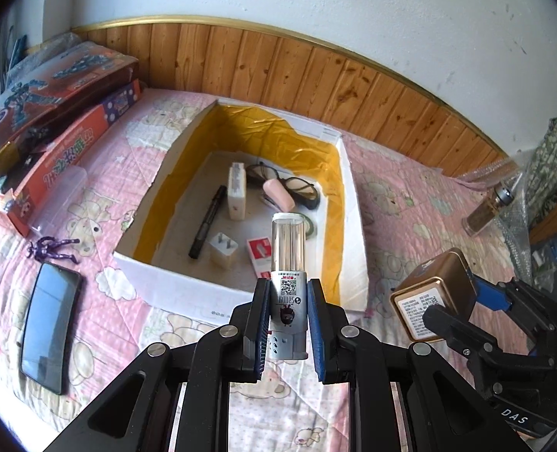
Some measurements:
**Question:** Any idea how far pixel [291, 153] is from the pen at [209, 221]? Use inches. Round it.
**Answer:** 8 inches

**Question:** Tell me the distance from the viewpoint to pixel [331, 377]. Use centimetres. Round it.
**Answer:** 7 centimetres

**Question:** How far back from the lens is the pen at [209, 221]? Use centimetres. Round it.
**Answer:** 33 centimetres

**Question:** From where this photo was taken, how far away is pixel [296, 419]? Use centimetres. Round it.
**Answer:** 21 centimetres

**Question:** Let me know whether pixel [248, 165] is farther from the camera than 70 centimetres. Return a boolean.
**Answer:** false

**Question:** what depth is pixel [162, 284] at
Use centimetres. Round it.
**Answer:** 18 centimetres

